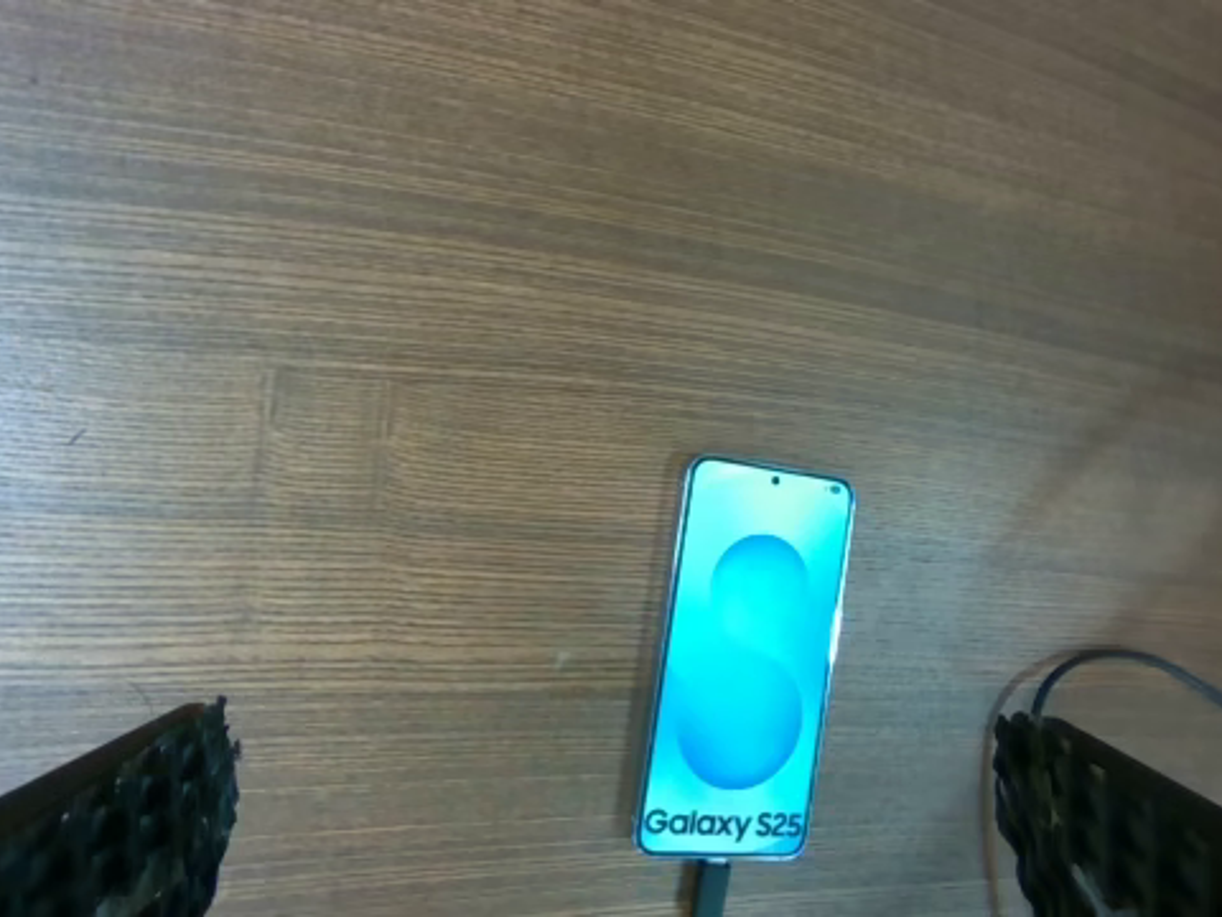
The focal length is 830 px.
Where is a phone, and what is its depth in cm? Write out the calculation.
Location: (765, 531)
Edges: (720, 856), (774, 467)
Span in the image = √((774 − 720)² + (856 − 467)²) = 393 px
Physical span ≈ 14.4 cm
Depth = focal length × physical span ÷ span in the image = 830 × 14.4 ÷ 393 = 30.4 cm
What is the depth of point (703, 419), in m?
0.311
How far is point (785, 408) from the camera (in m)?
0.323
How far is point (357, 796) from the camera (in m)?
0.269
